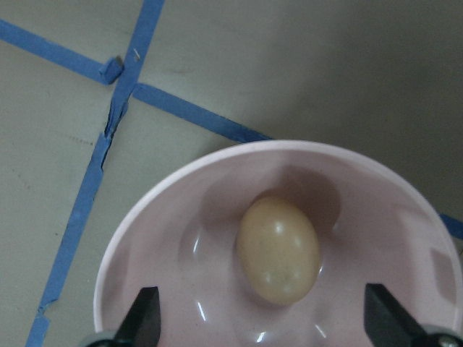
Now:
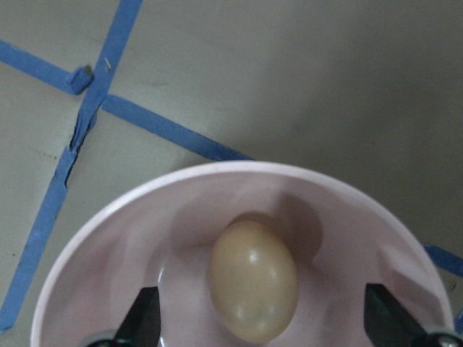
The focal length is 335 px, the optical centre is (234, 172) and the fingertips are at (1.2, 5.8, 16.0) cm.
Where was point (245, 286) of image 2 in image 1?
[273, 255]
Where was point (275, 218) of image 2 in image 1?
[297, 192]
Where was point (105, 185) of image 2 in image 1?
[138, 168]
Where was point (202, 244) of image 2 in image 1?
[229, 219]
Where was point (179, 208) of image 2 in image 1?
[208, 188]
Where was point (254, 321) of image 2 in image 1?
[281, 285]
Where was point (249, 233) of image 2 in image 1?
[274, 207]
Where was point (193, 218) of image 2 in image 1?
[221, 196]
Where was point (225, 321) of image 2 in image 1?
[255, 286]
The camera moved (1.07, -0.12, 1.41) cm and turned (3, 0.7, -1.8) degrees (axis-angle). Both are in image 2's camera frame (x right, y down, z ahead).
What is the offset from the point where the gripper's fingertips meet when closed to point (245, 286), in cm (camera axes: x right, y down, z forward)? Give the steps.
Same point in image 1: (273, 255)
Lens distortion: small
Without the rotation = (273, 255) rotated by (-3, -0.7, 1.8) degrees = (266, 275)
Shift in x = 266 - 245 = 21 px
Pixels from centre = 266 - 234 = 32 px
Depth = (focal length * move right - pixels from centre * move ahead) / shift = (335 * 1.07 - 32 * 1.41) / 21 = (358.45 - 45.12) / 21 = 313.33 / 21 = 14.9 cm
Right of the camera = (x - centre x) * depth / focal length = (245 - 234) * 14.9 / 335 = 0.5 cm
Down from the camera = (y - centre y) * depth / focal length = (286 - 172) * 14.9 / 335 = 5.1 cm
From the fingertips = (right, down, depth) - fingertips = (0.5, 5.1, 14.9) - (1.2, 5.8, 16.0) = (-0.7, -0.7, -1.1) cm
Between the fingers? yes
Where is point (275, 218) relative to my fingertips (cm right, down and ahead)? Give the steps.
Same point in image 1: (297, 192)
Lens distortion: small
Without the rotation = (297, 192) rotated by (-3, -0.7, 1.8) degrees = (292, 212)
Shift in x = 292 - 275 = 17 px
Pixels from centre = 292 - 234 = 58 px
Depth = (focal length * move right - pixels from centre * move ahead) / shift = (335 * 1.07 - 58 * 1.41) / 17 = (358.45 - 81.78) / 17 = 276.67 / 17 = 16.3 cm
Right of the camera = (x - centre x) * depth / focal length = (275 - 234) * 16.3 / 335 = 2.0 cm
Down from the camera = (y - centre y) * depth / focal length = (218 - 172) * 16.3 / 335 = 2.2 cm
From the fingertips = (right, down, depth) - fingertips = (2.0, 2.2, 16.3) - (1.2, 5.8, 16.0) = (0.8, -3.6, 0.3) cm
Between the fingers? no
